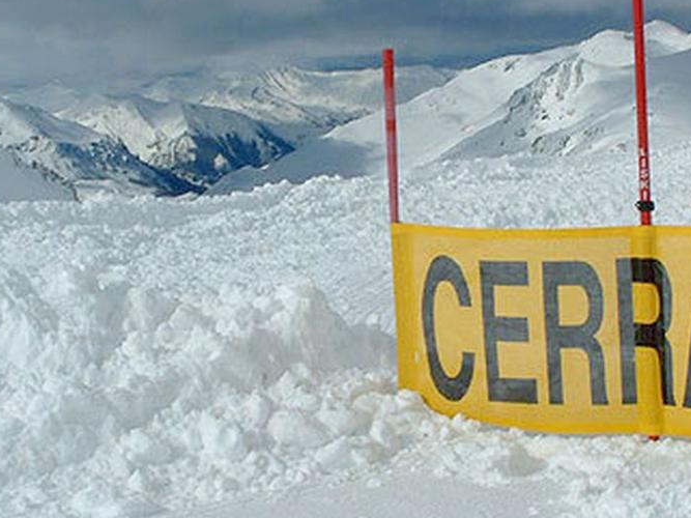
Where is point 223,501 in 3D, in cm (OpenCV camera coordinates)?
(-51, 102, 509)

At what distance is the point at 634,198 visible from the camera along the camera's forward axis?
13.2 meters

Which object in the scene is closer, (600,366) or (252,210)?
(600,366)

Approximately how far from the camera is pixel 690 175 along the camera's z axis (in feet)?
47.4

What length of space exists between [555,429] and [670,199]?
7868 millimetres

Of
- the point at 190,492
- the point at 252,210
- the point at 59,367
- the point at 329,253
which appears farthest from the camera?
the point at 252,210

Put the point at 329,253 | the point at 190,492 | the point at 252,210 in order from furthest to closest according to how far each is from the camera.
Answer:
the point at 252,210 > the point at 329,253 > the point at 190,492

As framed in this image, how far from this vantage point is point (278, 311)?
21.5 ft

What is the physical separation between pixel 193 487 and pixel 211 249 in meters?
6.99

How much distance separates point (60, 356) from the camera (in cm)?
615

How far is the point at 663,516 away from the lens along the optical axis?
4.60 meters

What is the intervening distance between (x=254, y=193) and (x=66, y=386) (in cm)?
957

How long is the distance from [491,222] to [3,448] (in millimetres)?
7781

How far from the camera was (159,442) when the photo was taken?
5.48m

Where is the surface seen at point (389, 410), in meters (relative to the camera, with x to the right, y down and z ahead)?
(0.21, 0.74, 5.88)

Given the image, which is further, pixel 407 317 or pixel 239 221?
pixel 239 221

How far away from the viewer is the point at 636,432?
5439 millimetres

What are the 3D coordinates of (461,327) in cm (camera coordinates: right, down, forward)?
(56, 33, 585)

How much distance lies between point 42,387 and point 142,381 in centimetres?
46

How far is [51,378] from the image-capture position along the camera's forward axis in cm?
586

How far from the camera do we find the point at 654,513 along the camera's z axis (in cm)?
462

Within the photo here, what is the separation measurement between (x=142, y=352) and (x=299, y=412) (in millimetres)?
984

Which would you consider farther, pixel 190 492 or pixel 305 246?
pixel 305 246
